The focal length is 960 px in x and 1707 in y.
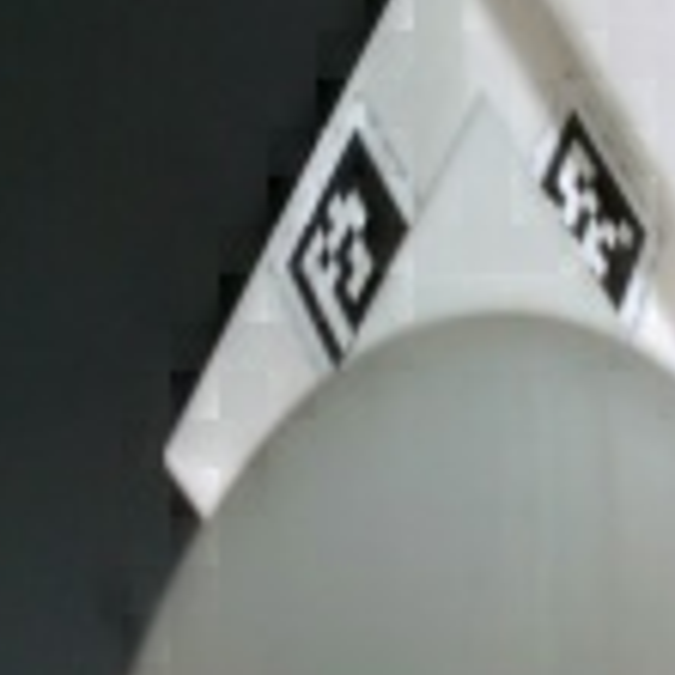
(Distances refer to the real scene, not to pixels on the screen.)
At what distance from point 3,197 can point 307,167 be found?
0.060 metres

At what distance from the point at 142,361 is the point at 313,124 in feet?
0.145

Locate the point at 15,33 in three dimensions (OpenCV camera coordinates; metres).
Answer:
(-0.063, -0.033, 0.195)

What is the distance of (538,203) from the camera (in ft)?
0.426

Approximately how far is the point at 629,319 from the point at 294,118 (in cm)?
6.9

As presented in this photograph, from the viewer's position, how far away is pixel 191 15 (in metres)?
0.192

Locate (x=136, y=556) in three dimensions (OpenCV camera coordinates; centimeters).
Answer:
(-4.2, 2.6, 20.4)

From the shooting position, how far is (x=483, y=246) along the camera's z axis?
13.0 centimetres

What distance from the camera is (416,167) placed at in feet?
0.570

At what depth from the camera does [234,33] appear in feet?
0.630

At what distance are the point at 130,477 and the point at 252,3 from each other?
0.060m

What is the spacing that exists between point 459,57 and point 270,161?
1.64 inches

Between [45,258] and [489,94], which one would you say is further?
[45,258]

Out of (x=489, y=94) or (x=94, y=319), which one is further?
(x=94, y=319)

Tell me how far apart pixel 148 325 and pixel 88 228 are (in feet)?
0.052

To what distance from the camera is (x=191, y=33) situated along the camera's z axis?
0.193 metres

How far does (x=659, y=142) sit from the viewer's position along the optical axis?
0.159m

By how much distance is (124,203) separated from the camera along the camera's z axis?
0.646ft

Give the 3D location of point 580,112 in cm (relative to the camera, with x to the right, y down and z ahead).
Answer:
(4.5, -2.4, 17.6)

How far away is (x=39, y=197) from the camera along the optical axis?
0.198 m
